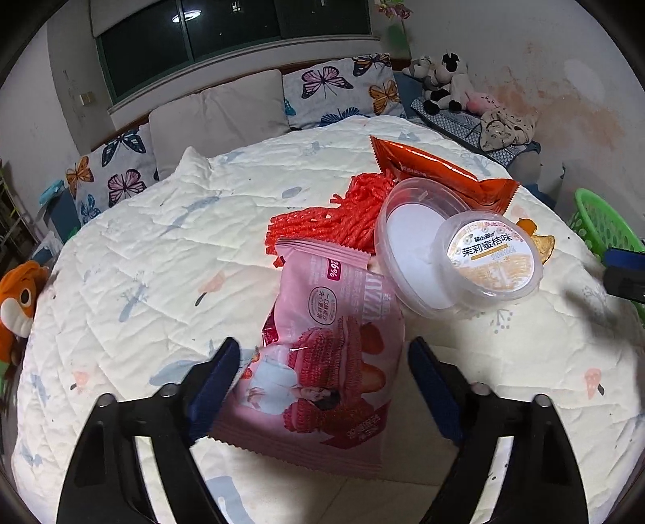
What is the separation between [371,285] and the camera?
0.129m

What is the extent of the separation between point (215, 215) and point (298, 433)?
233mm

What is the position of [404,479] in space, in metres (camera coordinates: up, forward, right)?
(-0.104, 0.088, 0.041)

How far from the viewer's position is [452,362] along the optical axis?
125 mm

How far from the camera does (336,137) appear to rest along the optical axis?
355mm

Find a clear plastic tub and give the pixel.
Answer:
(443, 258)

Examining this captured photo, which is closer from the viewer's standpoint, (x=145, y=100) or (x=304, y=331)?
(x=304, y=331)

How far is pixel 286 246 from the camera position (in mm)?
134

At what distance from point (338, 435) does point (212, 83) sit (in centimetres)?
191.2

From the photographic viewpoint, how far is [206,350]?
14.9 centimetres

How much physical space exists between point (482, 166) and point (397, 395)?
31.3cm

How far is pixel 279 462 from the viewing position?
0.332 feet

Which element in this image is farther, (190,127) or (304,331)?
(190,127)

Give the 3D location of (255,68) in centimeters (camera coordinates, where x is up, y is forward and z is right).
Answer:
(140.8, 121.8, -45.7)

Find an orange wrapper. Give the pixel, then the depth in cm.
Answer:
(435,173), 14.4 cm

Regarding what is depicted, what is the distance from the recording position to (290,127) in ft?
2.889

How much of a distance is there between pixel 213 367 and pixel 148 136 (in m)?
1.121

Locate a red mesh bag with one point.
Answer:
[334,213]

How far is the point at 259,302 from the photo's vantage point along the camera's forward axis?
0.554ft

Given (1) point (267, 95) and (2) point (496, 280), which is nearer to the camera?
(2) point (496, 280)

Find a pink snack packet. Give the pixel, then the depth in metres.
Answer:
[331,355], 0.106 metres

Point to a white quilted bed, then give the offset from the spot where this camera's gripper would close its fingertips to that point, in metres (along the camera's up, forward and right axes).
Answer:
[161, 250], offset (0.060, 0.095, -0.173)
